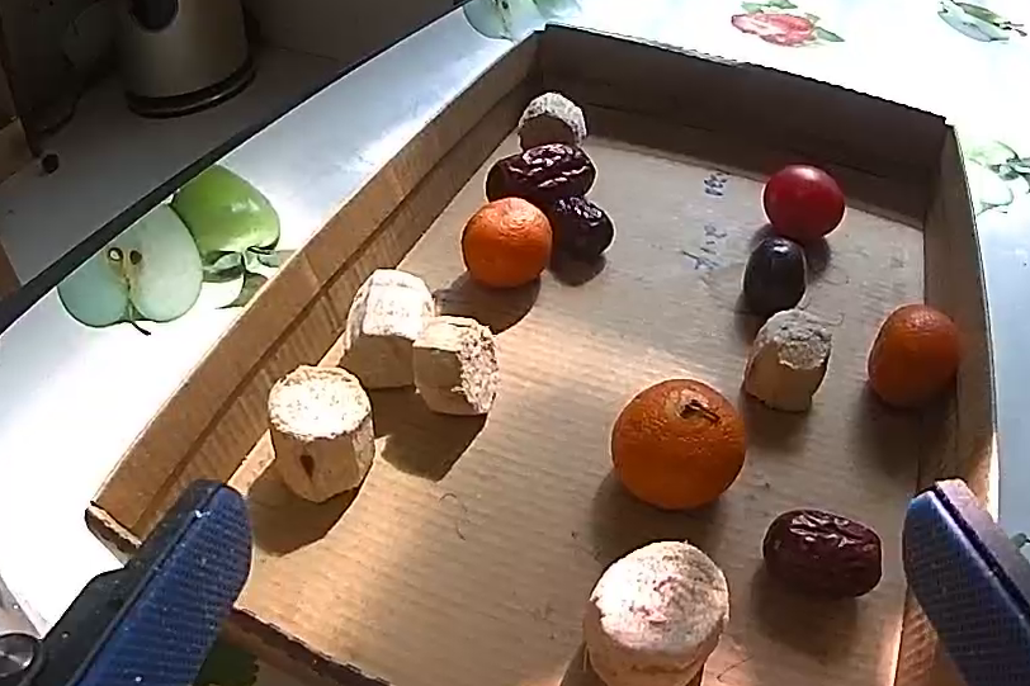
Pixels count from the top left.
[request] To land on the largest near x=677, y=443, should the shallow cardboard tray near x=957, y=265 move up or down on screen?
[reply] down
[request] With the camera as the reference point, is the red tomato near x=803, y=200 closer or farther than the largest near x=677, y=443?
[reply] farther
[request] From what you can see, is the largest near x=677, y=443 too wide to fit between fingers opened to 60 millimeters?
[reply] nope
[request] Measured from the camera's view, what's the offset of the dark plum near x=773, y=271 from the shallow cardboard tray near x=957, y=265 in left/right, up/down and forward/back? (in millimetres)
[reply] left: 72 millimeters, down: 2 millimeters and back: 5 millimeters
[request] To get to the largest near x=677, y=443, must the shallow cardboard tray near x=957, y=265 move right or left in the picture?
[reply] left
